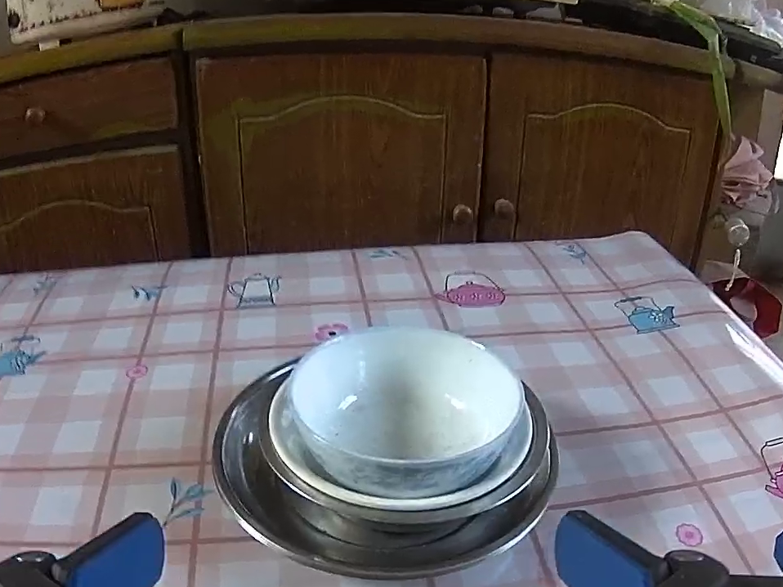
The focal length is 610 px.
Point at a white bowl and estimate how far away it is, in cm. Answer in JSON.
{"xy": [384, 391], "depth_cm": 36.5}
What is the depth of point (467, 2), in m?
0.722
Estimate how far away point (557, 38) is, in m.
0.663
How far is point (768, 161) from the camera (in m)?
1.255
